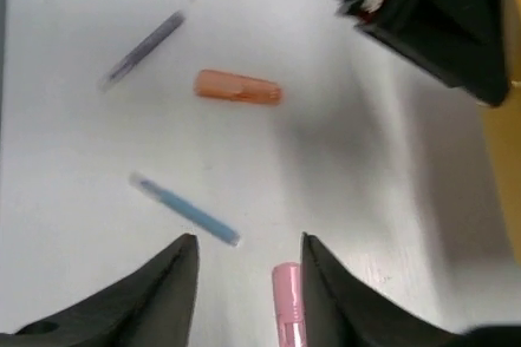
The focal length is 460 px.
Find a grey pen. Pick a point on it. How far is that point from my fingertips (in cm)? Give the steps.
Where the fingertips would meet: at (248, 246), depth: about 14.9 cm
Grey pen: at (171, 23), depth: about 48.8 cm
Forward = object depth - fingertip depth = 48.8 - 14.9 = 33.9 cm
Right of the fingertips: about -9.6 cm
Down from the fingertips: about -19.8 cm
Straight-line distance = sqrt(forward^2 + right^2 + down^2) = sqrt(33.9^2 + (-9.6)^2 + (-19.8)^2) = 40.4 cm
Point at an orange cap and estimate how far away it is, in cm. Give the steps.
Position in the image: (214, 84)
Edge pixels: (195, 81), (282, 93)
Size in the image = sqrt((282 - 195)^2 + (93 - 81)^2) = 88 px
Actual size: about 8.6 cm
Distance = focal length * actual size / size in the image = 460 * 8.6 / 88 = 45.0 cm
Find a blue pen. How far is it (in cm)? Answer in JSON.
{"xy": [177, 204], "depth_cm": 41.8}
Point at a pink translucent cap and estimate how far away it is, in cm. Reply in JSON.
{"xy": [287, 281], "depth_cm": 38.9}
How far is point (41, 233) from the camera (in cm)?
42.4
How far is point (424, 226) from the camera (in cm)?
40.6
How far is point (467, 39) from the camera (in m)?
0.23
